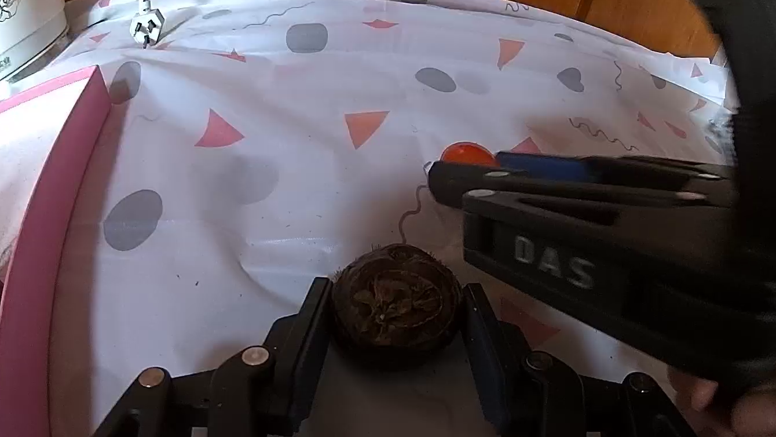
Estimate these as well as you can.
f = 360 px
Question: How broad is the dark brown round fruit at (396, 298)? (Unit: centimetres) Reply in plain English.
Answer: Side to side, the width of the dark brown round fruit at (396, 298) is about 3.8 centimetres.

